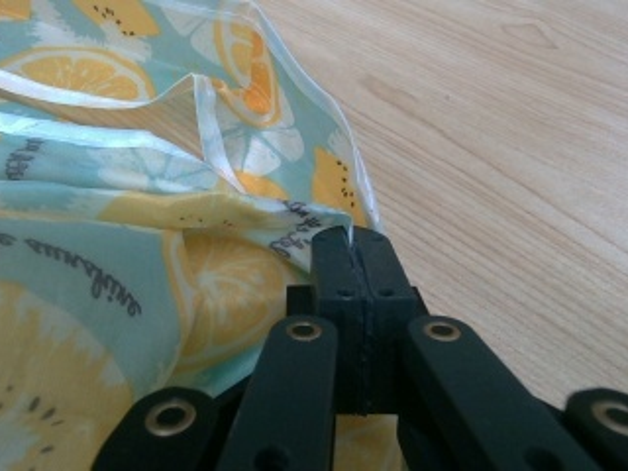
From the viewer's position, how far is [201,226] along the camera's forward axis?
0.339 ft

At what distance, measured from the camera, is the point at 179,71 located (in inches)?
5.69

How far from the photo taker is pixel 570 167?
0.444 feet

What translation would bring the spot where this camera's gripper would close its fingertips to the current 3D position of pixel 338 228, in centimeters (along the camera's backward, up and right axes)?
(0.8, 0.8, -0.2)

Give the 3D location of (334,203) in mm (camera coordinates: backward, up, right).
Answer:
(-115, 9, 6)

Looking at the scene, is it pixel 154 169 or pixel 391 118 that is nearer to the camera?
pixel 154 169

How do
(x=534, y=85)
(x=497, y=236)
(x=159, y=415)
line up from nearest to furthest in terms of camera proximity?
(x=159, y=415) → (x=497, y=236) → (x=534, y=85)

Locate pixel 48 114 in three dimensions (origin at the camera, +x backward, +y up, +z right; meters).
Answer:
(-0.134, 0.039, -0.085)

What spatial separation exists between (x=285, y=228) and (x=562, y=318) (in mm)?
78

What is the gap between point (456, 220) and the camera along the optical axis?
127mm

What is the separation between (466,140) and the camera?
0.457 ft

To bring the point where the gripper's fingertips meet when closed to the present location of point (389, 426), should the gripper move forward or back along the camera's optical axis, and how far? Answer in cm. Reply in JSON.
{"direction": "back", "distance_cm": 2.8}

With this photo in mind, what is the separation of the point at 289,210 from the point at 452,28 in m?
0.111

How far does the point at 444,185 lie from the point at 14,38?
15.5 centimetres

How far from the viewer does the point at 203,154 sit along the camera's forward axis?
0.126 metres

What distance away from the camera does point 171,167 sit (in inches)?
4.56

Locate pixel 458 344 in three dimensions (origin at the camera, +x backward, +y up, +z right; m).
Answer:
(-0.067, -0.017, 0.023)

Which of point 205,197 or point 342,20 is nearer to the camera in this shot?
point 205,197

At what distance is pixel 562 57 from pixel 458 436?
156 millimetres

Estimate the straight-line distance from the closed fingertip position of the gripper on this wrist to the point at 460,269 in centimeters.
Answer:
3.4

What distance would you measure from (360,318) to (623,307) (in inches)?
3.37

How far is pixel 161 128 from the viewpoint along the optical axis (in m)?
0.131

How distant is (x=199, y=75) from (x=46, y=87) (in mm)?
49

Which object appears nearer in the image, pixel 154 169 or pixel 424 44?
pixel 154 169

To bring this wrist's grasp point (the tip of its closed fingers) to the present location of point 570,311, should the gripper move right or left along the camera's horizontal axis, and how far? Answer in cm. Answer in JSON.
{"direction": "right", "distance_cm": 6.2}

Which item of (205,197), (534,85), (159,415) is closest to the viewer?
(159,415)

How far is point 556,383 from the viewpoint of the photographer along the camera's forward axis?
10.7 centimetres
